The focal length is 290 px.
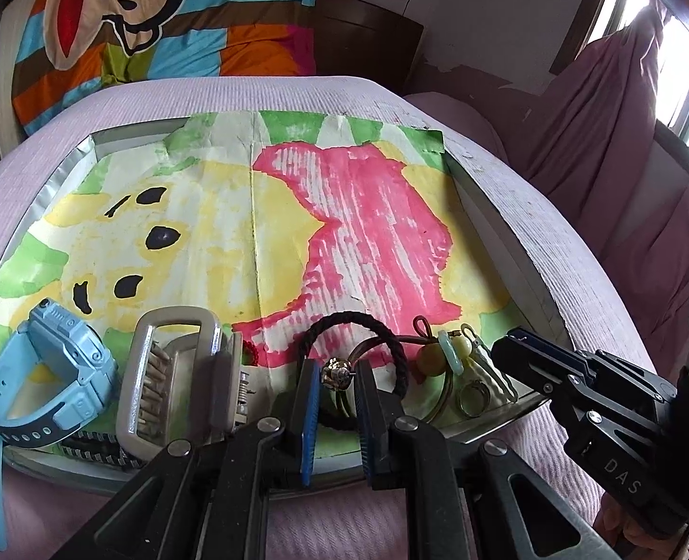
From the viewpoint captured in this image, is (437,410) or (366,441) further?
(437,410)

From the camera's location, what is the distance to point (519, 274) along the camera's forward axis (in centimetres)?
19.4

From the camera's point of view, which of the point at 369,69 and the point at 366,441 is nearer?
the point at 366,441

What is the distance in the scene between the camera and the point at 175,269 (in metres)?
0.142

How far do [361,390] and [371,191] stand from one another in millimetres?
171

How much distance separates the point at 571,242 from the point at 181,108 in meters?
0.476

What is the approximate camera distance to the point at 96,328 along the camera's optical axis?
0.350ft

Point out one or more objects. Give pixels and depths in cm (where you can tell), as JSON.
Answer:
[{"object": "light-blue watch", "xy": [63, 368]}, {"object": "dull silver-beige hair clip", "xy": [174, 377]}, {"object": "painted paper", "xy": [265, 230], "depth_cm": 17.7}, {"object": "grey tray", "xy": [538, 292], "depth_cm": 17.9}, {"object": "braided black hair tie", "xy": [379, 339]}, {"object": "gold-silver earring", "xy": [337, 375], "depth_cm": 12.0}]

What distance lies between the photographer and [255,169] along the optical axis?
0.206 metres

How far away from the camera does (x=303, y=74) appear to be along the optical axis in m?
0.958

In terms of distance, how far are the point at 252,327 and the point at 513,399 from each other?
143mm

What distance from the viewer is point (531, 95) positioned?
734 mm

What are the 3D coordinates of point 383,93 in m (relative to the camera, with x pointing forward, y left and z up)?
(0.378, -0.061, 0.284)

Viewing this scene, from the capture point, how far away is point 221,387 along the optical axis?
8.2 cm

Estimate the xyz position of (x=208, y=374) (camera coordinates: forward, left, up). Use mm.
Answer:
(87, 46, -31)

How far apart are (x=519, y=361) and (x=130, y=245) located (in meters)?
0.224

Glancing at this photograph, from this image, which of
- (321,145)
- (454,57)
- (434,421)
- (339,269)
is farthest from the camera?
(454,57)

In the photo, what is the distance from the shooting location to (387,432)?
2.86 inches
